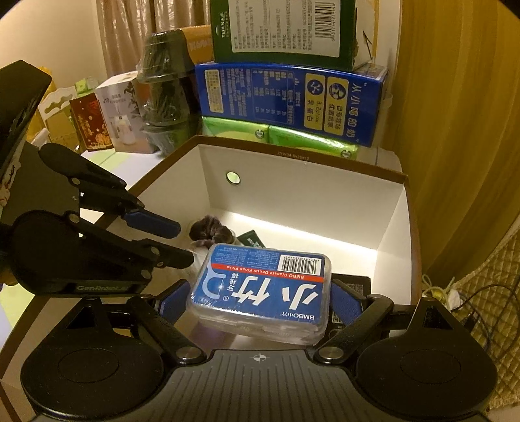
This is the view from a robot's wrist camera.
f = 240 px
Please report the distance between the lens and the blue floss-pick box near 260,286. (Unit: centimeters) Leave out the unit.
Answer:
12.8
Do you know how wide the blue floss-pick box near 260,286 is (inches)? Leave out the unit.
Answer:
2.0
